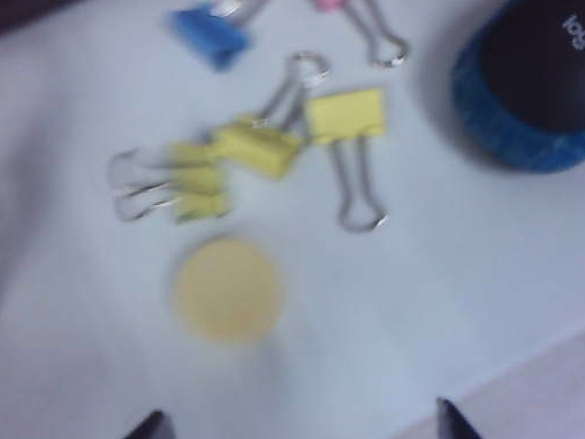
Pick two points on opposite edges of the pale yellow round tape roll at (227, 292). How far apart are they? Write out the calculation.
Physical span ≈ 3.3 cm
Edge pixels: (221, 341), (233, 238)
Span in pixels = √((233 - 221)² + (341 - 238)²) = 104 px
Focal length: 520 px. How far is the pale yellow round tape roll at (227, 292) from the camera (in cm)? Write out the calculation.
Distance = focal length × physical span / span in pixels = 520 × 3.3 / 104 = 16.5 cm
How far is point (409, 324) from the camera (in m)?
0.17
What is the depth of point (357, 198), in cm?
18.2
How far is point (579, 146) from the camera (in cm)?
16.1
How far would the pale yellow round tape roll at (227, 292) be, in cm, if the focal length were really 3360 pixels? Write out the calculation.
Distance = focal length × physical span / span in pixels = 3360 × 3.3 / 104 = 106.6 cm
